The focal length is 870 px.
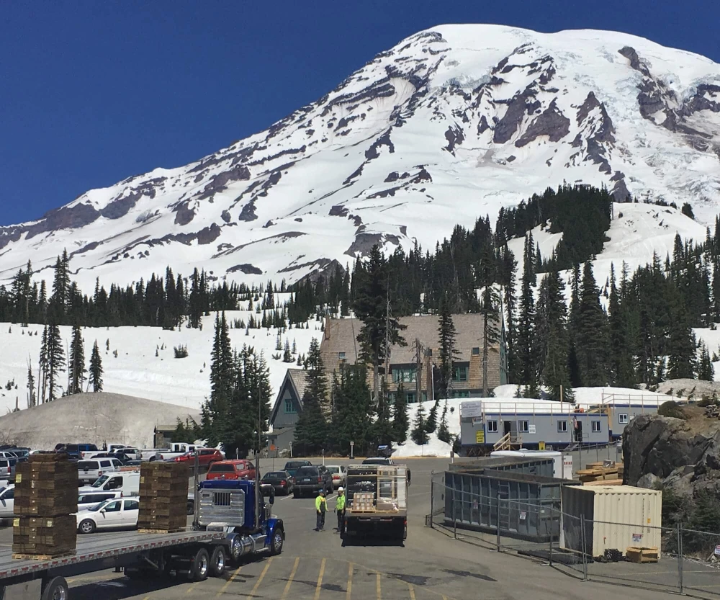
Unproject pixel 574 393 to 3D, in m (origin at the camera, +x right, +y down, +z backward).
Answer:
(19.19, 8.39, -77.62)

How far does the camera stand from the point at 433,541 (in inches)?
1177

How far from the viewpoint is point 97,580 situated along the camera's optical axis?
2219 centimetres

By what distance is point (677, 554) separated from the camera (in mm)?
26000

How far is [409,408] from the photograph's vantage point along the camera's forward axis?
73.6m

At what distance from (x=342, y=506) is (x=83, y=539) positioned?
426 inches

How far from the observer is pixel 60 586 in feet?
57.8

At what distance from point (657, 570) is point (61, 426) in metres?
65.9

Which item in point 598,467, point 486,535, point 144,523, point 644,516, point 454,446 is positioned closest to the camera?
point 144,523

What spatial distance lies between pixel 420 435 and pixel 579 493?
3913 cm

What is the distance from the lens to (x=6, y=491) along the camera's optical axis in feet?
115

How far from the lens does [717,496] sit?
91.2 ft

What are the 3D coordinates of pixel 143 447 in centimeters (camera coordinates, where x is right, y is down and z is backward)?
(-1976, 1348, -7912)

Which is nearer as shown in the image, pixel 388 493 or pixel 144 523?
pixel 144 523

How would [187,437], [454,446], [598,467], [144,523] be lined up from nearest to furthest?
[144,523], [598,467], [454,446], [187,437]

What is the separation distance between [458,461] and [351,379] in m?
17.7

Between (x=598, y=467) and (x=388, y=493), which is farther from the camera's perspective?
(x=598, y=467)

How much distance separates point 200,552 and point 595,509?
1176 cm

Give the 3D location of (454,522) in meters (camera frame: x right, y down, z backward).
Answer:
(3.49, 8.21, -31.97)

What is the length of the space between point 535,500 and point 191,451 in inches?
1403

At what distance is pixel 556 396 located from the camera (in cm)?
7688

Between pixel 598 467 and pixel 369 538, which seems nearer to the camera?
pixel 369 538

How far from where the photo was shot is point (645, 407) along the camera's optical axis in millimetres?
67125
